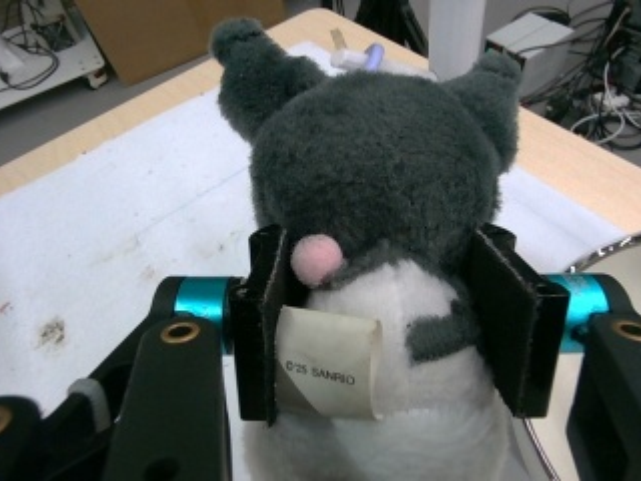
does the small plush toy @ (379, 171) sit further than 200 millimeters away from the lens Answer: No
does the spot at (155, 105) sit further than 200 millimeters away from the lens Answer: Yes
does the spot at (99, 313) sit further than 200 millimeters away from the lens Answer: Yes
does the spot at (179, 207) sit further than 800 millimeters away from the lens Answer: No
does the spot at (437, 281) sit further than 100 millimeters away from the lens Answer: No
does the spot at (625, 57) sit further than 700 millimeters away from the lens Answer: Yes
